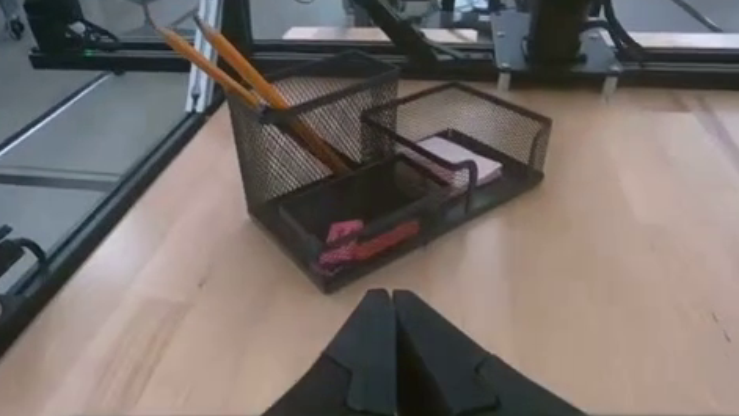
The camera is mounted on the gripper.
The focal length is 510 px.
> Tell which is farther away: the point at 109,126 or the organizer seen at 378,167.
the point at 109,126
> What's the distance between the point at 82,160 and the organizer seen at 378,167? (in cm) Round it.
218 centimetres
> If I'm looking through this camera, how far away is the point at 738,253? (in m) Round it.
0.34 metres
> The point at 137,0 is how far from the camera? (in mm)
2981 millimetres
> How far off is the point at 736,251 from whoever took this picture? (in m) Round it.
0.34 metres
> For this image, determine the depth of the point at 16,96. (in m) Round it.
2.76 metres
